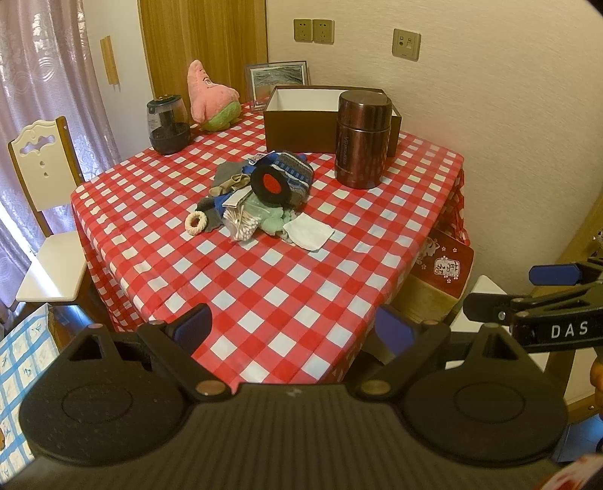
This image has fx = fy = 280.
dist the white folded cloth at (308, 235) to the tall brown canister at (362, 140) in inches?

about 8.5 inches

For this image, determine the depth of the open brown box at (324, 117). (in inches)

about 24.7 inches

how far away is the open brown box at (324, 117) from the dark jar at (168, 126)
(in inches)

about 17.2 inches

